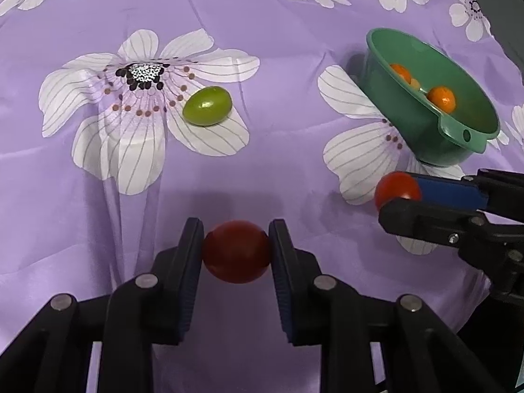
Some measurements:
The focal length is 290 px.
If a cord tied at the lens exactly reached the dark red tomato @ <236, 252>, would it be too short for the lone fruit @ <207, 105>?
(A) yes (B) no
Answer: A
If you pan a magnifier upward starting at the photo's bottom edge, which of the dark red tomato @ <236, 252> or the lone fruit @ <207, 105> does it pass over first?
(A) the dark red tomato (B) the lone fruit
Answer: A
